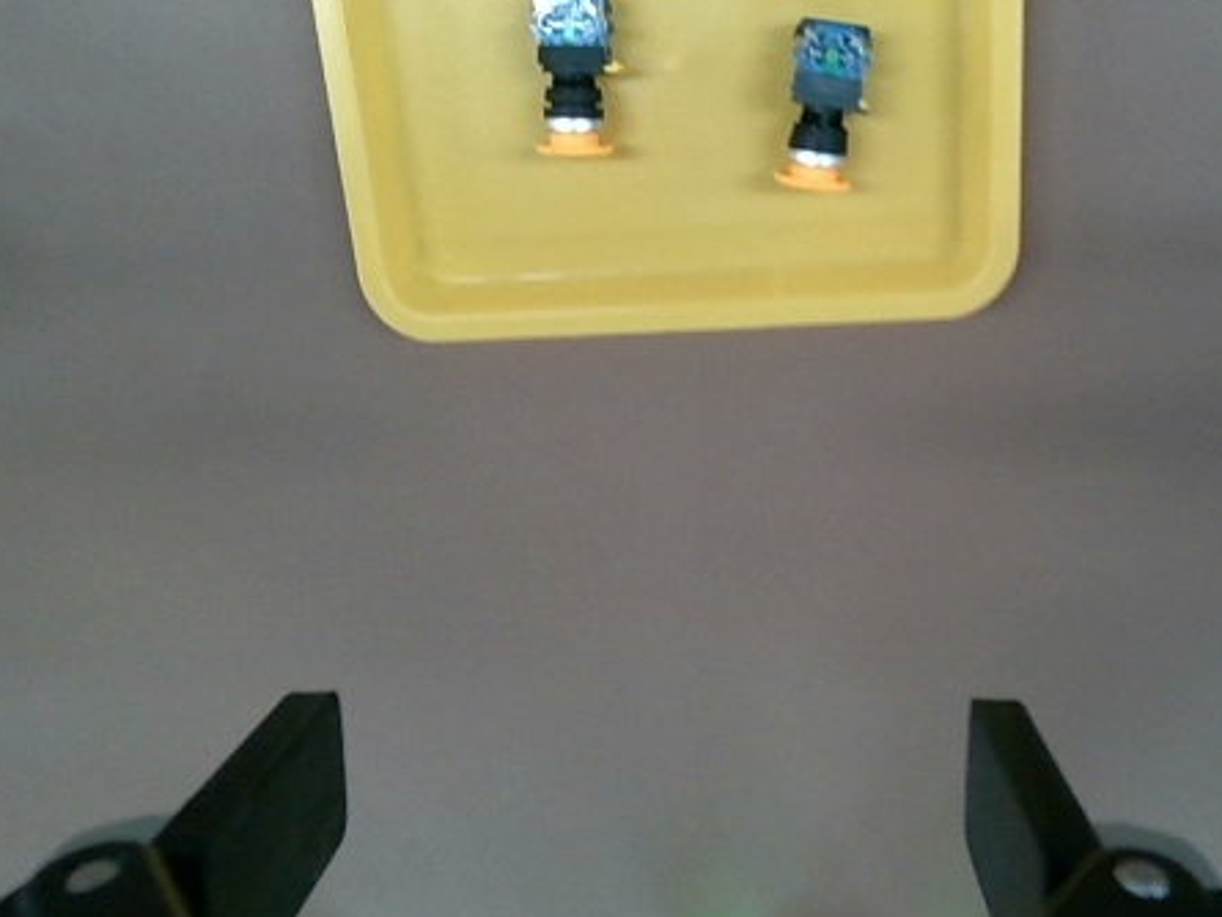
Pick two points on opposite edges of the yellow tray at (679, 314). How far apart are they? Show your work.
Actual size ≈ 33.9 cm
Opposite edges: (322, 68), (1024, 21)
Size in the image = √((1024 − 322)² + (68 − 21)²) = 704 px
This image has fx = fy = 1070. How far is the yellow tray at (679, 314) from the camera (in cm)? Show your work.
Depth = focal length × actual size / size in the image = 1070 × 33.9 / 704 = 51.5 cm
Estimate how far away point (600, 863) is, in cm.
67.7
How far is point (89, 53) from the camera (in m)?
0.546
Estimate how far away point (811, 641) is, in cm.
62.2
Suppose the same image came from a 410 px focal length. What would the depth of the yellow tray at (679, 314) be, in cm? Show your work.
Depth = focal length × actual size / size in the image = 410 × 33.9 / 704 = 19.7 cm
